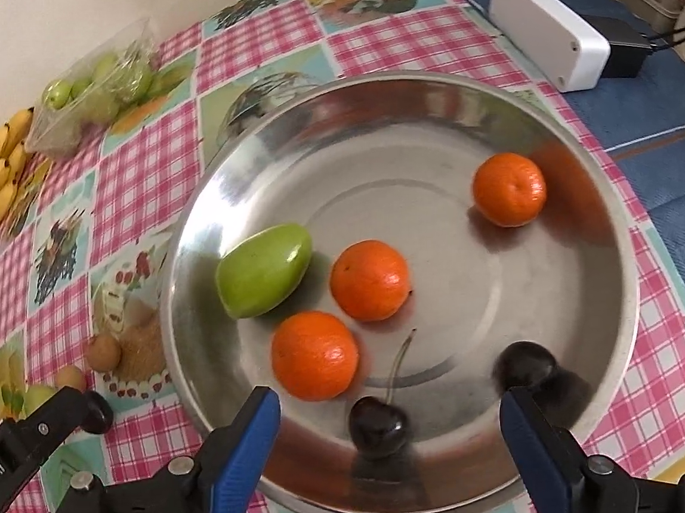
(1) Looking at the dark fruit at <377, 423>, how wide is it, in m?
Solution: 0.027m.
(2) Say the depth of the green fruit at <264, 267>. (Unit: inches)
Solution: 6.3in.
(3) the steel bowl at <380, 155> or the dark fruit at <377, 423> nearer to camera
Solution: The dark fruit.
